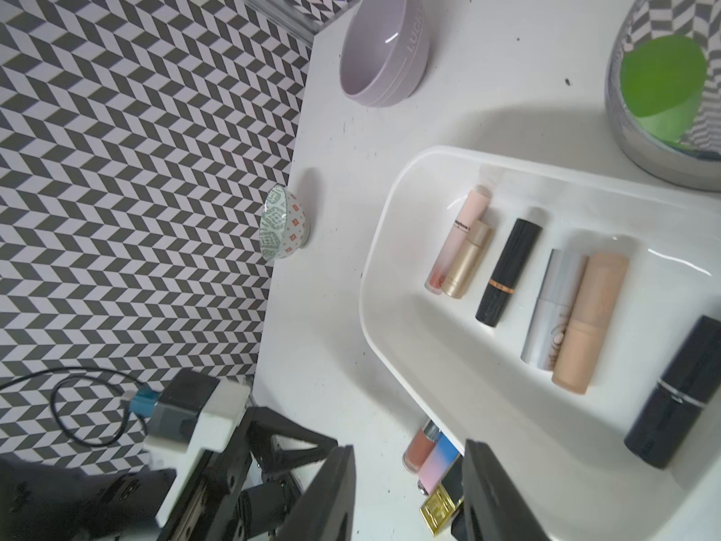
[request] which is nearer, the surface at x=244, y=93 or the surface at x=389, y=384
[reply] The surface at x=389, y=384
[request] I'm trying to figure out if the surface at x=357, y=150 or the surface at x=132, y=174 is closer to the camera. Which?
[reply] The surface at x=357, y=150
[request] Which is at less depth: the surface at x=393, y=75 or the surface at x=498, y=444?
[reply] The surface at x=498, y=444
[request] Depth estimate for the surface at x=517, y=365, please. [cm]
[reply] Around 21.8 cm
